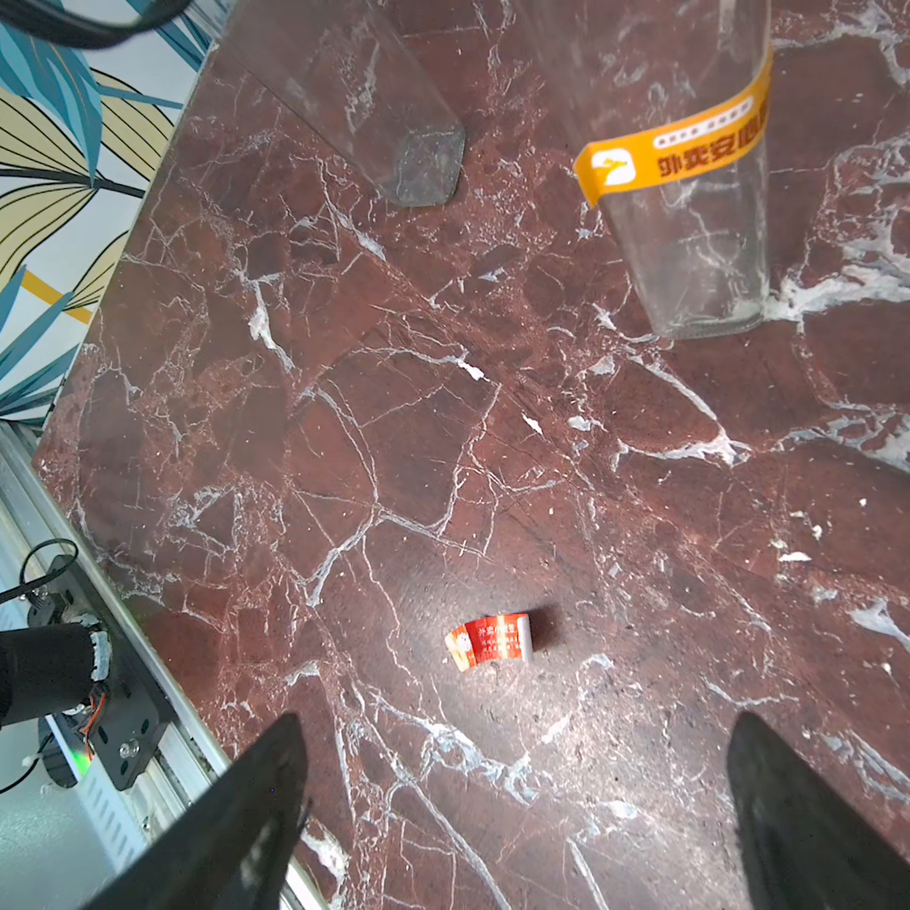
Depth of the label near x=669, y=153 from the viewer? [centimeters] Number only. Answer: 14.3
Checking alignment with the label near x=669, y=153: does the arm go left or right? Answer: right
